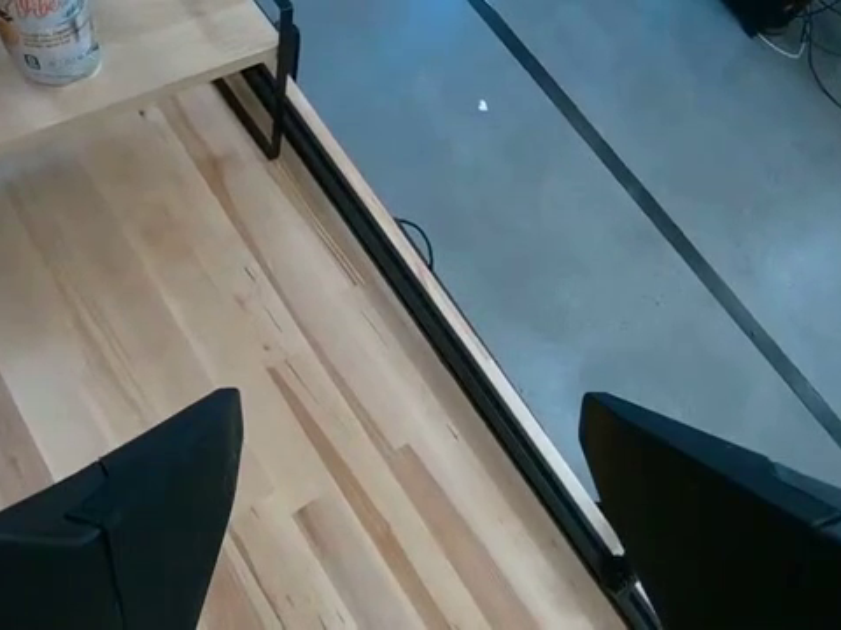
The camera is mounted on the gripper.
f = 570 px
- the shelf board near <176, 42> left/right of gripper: left
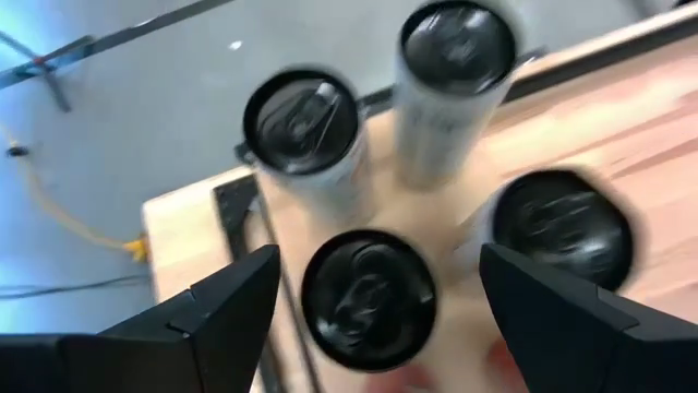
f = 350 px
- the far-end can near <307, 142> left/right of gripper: left
